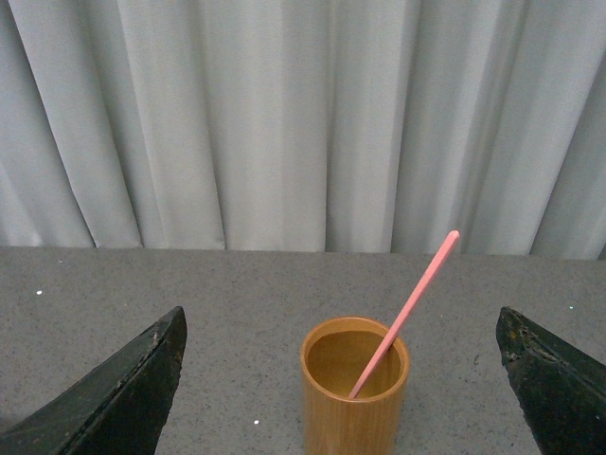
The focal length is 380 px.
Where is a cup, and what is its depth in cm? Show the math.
Position in the image: (344, 426)
Edge pixels: (303, 385), (404, 385)
Apparent size = 404 - 303 = 101 px
True size: about 7.2 cm
Distance from the camera = focal length * true size / apparent size = 380 * 7.2 / 101 = 27.1 cm
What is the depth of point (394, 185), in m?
0.585
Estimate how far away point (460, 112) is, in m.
0.538
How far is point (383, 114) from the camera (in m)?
0.524
